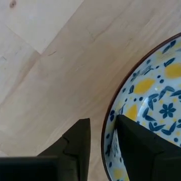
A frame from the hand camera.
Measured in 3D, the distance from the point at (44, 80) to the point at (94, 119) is 2 in.
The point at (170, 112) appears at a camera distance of 5 in.
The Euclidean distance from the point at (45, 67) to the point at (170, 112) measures 4 in.
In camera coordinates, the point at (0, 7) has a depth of 5 in.
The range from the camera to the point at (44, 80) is 5 in.
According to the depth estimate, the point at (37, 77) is 5 in from the camera.
